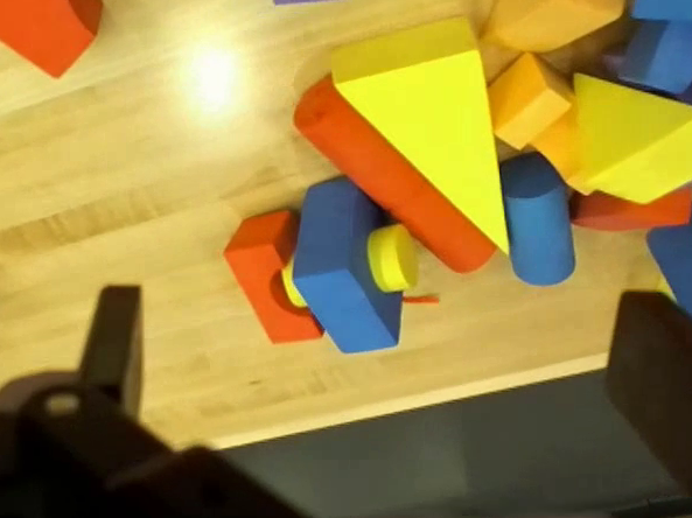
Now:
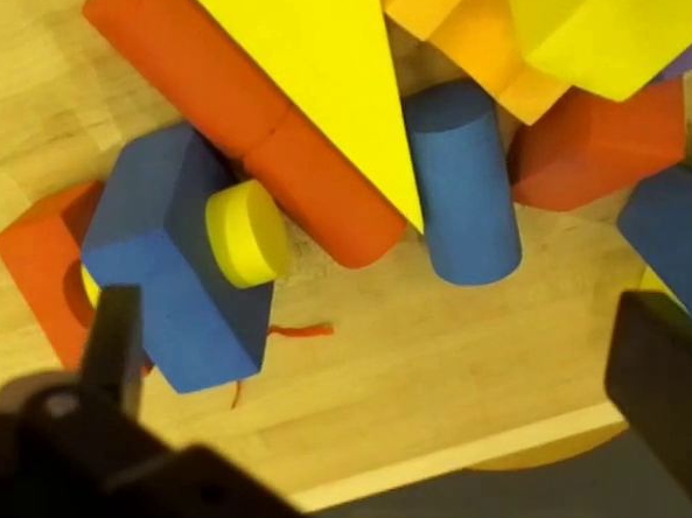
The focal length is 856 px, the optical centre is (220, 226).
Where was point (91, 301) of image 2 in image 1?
[288, 295]
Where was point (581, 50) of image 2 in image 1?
[619, 180]
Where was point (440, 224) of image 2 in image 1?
[521, 250]
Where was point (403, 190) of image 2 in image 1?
[498, 234]
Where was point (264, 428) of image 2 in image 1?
[384, 356]
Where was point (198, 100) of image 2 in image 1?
[365, 175]
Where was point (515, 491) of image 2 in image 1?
hidden
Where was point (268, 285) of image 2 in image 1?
[402, 284]
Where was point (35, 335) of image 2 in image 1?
[233, 296]
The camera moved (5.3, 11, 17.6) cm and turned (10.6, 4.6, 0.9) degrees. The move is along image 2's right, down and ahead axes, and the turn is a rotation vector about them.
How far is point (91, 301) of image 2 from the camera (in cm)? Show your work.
In image 1: (288, 295)
Lens distortion: small
Without the rotation = (288, 295) rotated by (-10.6, -4.6, -0.9) degrees = (222, 458)
Shift in y = 458 − 301 = 157 px
Pixels from centre = 458 − 226 = 232 px
Depth = (focal length × move down − pixels from centre × move ahead) ÷ shift = (856 × 11 − 232 × 17.6) ÷ 157 = (9416 − 4083.2) ÷ 157 = 5332.8 ÷ 157 = 34.0 cm
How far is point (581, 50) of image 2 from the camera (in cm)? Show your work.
In image 1: (619, 180)
Lens distortion: small
Without the rotation = (619, 180) rotated by (-10.6, -4.6, -0.9) degrees = (541, 332)
Shift in y = 332 − 50 = 282 px
Pixels from centre = 332 − 226 = 106 px
Depth = (focal length × move down − pixels from centre × move ahead) ÷ shift = (856 × 11 − 106 × 17.6) ÷ 282 = (9416 − 1865.6) ÷ 282 = 7550.4 ÷ 282 = 26.8 cm
